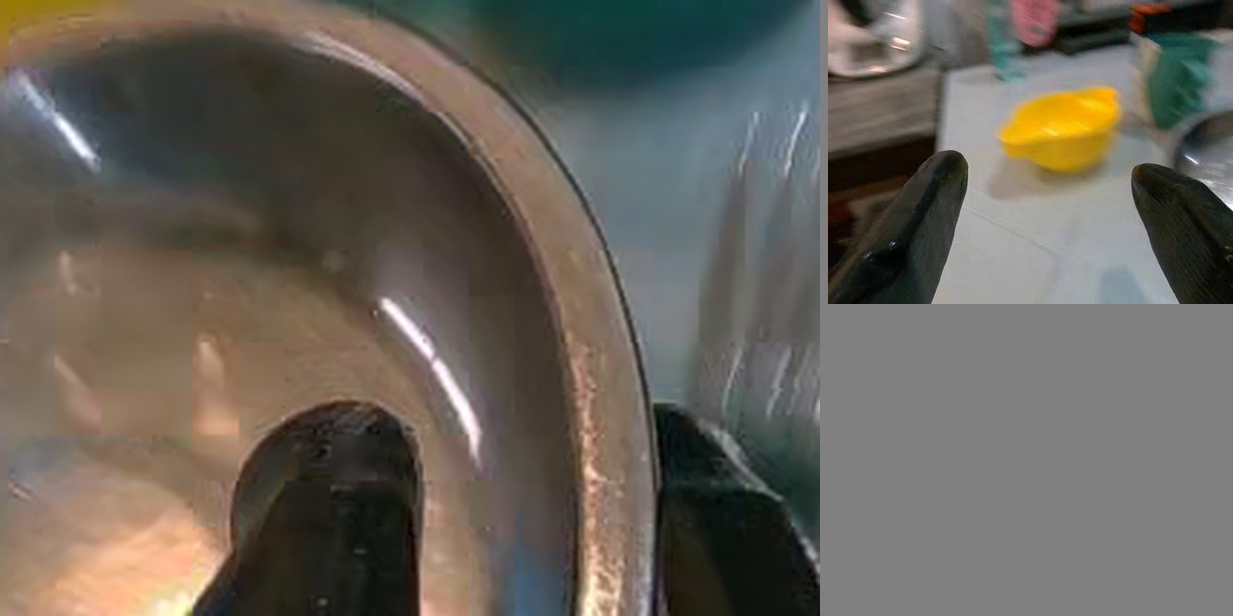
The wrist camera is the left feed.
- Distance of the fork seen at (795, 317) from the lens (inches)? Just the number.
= 5.8
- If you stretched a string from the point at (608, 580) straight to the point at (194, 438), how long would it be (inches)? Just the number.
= 3.4
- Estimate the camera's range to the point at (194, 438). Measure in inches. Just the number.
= 5.8
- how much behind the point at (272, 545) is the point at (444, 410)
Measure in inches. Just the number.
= 2.1
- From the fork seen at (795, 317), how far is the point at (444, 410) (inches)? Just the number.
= 2.0
